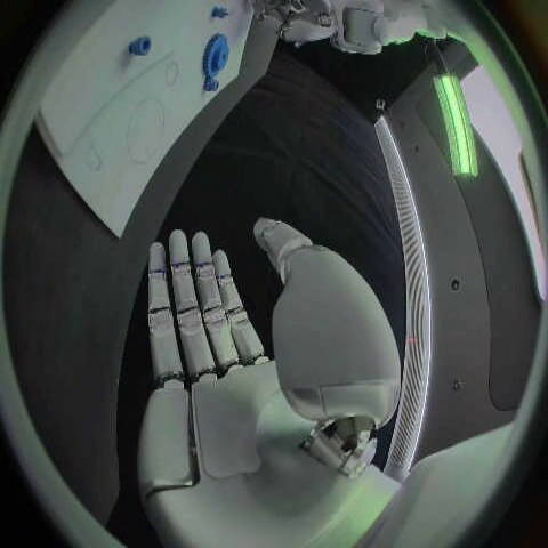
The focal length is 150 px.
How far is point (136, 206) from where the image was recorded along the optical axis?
0.146 metres

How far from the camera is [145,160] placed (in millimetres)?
129

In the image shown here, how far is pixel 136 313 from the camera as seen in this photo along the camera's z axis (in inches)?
8.11

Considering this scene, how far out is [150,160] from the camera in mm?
137

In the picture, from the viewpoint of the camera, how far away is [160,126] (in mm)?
125

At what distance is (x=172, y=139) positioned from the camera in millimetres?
165

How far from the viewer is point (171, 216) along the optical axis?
0.251m
